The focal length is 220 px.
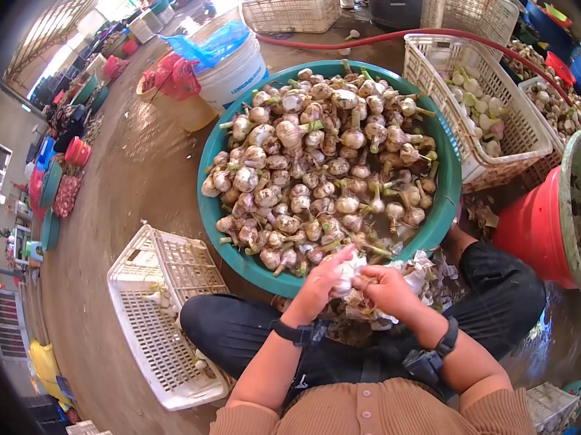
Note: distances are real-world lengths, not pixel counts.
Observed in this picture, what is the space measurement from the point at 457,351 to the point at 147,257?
892mm

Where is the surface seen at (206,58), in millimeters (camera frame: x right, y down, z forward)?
(-251, -452, 487)

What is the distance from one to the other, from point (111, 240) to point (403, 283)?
1.554 meters

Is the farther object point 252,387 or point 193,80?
point 193,80

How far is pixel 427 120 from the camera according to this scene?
21.54 inches

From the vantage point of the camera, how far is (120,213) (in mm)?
1102

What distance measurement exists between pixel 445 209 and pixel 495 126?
505mm

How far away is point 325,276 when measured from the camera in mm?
304

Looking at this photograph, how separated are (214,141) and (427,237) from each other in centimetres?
67.4

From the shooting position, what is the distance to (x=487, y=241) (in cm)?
53.9

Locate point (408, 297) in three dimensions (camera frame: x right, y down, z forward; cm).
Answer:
(17.3, 11.9, 28.1)

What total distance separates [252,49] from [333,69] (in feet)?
0.933

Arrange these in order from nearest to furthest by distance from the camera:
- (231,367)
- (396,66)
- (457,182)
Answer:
(231,367)
(457,182)
(396,66)

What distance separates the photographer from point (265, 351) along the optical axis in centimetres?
30.6

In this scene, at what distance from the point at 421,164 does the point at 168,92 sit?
2.983ft

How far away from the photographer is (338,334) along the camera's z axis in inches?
21.01

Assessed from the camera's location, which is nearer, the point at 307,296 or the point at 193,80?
the point at 307,296

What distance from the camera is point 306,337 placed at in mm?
316

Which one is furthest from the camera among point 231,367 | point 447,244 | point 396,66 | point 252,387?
point 396,66

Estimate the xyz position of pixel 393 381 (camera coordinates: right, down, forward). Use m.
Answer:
(0.152, 0.254, 0.245)

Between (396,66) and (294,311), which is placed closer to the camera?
(294,311)

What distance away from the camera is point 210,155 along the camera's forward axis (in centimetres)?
65.9

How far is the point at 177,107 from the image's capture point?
85.3 cm
